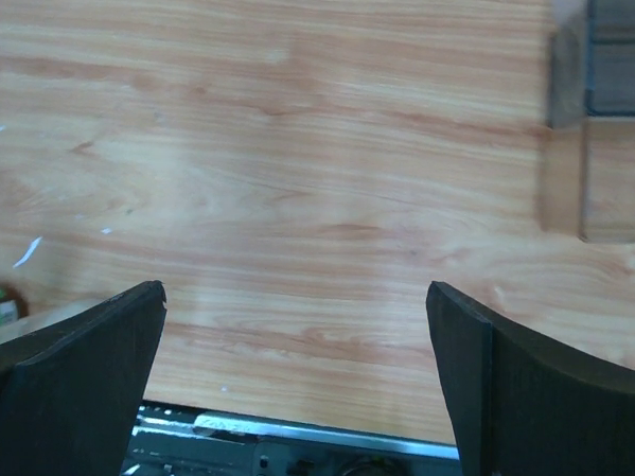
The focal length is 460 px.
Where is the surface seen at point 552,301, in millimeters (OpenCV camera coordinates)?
(187, 50, 362)

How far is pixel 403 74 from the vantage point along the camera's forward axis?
35.6cm

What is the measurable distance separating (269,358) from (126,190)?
0.598 feet

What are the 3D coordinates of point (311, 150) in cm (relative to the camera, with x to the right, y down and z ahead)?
(-0.5, -7.0, 36.4)

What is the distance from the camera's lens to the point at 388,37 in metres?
0.35

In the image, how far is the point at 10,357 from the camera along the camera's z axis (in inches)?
3.27

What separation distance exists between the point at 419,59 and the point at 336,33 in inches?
2.69

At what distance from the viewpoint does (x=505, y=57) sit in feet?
1.16

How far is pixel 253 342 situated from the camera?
376mm

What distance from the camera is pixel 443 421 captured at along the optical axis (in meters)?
0.37

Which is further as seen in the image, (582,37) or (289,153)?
(289,153)

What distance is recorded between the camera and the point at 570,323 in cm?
36.3

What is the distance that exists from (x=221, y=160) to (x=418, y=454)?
11.36 inches

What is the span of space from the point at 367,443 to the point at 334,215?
0.19 metres

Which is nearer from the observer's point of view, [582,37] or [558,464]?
[558,464]

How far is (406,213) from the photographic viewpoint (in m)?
0.36

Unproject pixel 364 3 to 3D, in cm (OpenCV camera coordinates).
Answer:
(3.7, -18.4, 35.4)

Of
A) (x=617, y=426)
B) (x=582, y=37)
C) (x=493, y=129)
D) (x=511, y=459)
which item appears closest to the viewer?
(x=617, y=426)

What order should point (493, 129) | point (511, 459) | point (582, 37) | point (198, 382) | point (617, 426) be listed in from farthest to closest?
point (198, 382) → point (493, 129) → point (582, 37) → point (511, 459) → point (617, 426)

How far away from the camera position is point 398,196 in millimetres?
363

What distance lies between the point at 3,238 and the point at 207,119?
0.20 m

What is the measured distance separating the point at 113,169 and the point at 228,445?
0.25 m
